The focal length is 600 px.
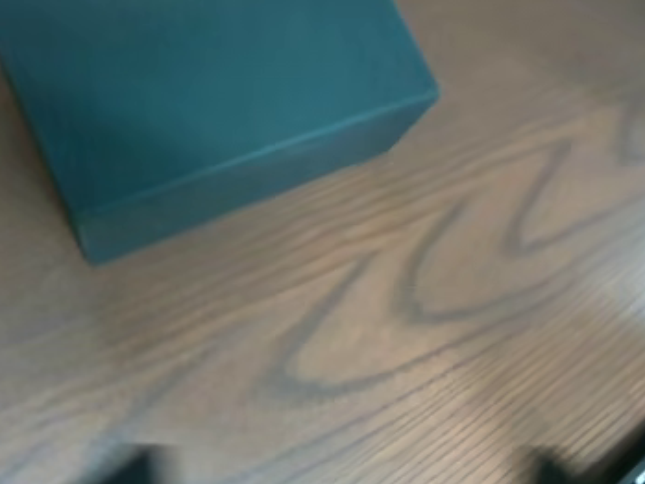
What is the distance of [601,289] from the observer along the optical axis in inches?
16.92

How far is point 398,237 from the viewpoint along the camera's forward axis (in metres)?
0.393

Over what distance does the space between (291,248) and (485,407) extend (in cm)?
16.0

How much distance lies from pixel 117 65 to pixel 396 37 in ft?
0.484

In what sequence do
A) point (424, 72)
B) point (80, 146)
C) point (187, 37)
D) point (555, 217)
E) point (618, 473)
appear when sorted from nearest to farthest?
point (80, 146) → point (187, 37) → point (424, 72) → point (618, 473) → point (555, 217)

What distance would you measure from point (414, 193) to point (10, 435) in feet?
0.906

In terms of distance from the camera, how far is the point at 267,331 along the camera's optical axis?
35.2 centimetres

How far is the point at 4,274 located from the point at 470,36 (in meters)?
0.358

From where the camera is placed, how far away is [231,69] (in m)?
0.297

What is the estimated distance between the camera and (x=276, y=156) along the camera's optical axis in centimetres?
30.3

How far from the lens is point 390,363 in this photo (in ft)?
1.209

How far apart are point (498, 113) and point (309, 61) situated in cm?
19.1

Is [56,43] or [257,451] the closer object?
[56,43]

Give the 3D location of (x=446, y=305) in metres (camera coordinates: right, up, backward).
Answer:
(0.081, -0.042, -0.390)

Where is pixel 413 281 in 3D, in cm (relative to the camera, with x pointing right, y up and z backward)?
(5.9, -2.6, -38.8)

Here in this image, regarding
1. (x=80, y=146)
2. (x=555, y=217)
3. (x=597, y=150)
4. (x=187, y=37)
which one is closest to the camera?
(x=80, y=146)

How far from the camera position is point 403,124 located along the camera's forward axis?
1.174 feet

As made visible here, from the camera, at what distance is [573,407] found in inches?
15.63

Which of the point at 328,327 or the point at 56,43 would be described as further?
the point at 328,327

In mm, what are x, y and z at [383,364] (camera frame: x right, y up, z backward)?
(38, -76, -367)

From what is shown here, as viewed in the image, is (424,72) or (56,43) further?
(424,72)

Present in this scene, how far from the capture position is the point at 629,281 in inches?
17.30

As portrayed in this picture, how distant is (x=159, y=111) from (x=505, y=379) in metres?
0.269
